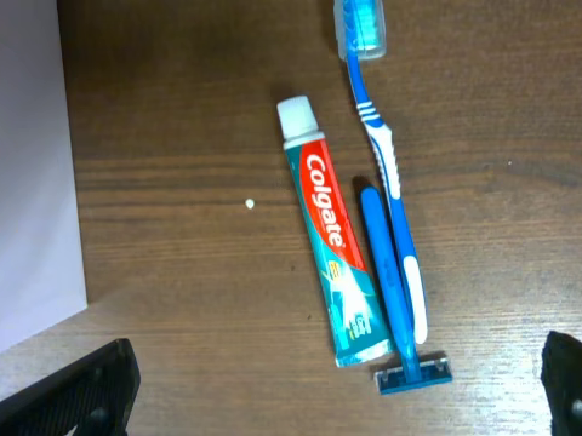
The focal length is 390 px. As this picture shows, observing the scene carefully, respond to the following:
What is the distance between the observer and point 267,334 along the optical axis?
23.1 cm

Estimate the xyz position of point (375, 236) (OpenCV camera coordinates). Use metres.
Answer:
(0.044, 0.010, 0.202)

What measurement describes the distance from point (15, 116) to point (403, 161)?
0.616 ft

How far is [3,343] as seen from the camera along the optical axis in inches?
6.90

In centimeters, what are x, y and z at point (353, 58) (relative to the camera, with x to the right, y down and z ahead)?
(3.1, -7.9, 19.3)

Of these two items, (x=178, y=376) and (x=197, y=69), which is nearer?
(x=197, y=69)

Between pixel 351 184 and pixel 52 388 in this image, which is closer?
pixel 52 388

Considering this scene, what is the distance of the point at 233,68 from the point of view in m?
0.215

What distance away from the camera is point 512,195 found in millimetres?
198

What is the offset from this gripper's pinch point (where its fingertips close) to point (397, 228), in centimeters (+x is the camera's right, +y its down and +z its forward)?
(4.7, -2.9, 10.6)

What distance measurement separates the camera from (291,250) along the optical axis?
0.728ft

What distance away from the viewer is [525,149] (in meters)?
0.194

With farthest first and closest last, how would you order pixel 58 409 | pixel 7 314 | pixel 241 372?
pixel 241 372 > pixel 7 314 > pixel 58 409

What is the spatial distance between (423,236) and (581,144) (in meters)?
0.093

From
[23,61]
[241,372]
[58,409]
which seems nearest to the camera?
[58,409]

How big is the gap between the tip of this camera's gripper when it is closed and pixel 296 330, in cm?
13.6

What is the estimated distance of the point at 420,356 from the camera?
0.710 ft

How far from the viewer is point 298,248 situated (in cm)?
22.1

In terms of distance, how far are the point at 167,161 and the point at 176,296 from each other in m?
0.078

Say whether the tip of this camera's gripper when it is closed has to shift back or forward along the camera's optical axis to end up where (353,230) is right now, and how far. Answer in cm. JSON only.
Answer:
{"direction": "forward", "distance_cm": 11.8}

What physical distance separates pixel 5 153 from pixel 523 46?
25.0cm

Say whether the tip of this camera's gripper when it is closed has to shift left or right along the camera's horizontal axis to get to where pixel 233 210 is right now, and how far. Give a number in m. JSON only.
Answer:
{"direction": "left", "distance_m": 0.040}

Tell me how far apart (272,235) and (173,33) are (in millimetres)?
123

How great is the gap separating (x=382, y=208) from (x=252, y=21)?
0.121 m

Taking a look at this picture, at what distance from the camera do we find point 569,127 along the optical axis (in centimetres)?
18.9

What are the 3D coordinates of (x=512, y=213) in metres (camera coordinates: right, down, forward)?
(0.117, -0.002, 0.199)
